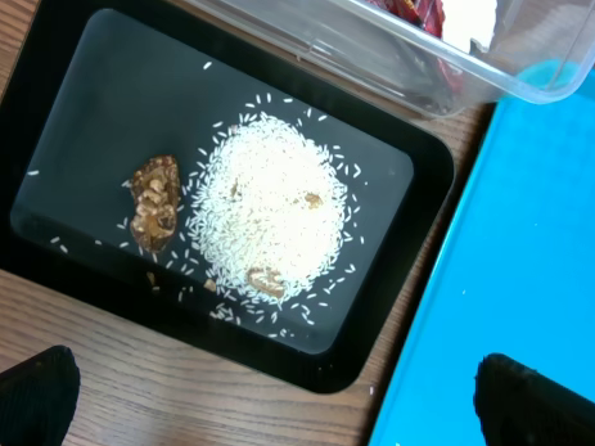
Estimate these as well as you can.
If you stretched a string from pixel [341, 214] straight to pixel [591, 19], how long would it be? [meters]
about 0.174 m
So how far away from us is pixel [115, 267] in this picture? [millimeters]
about 287 mm
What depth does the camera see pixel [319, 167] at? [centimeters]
about 29.6 cm
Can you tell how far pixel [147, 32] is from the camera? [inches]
about 10.6 in
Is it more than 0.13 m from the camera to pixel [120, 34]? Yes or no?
yes
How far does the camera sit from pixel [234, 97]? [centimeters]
about 28.3 cm
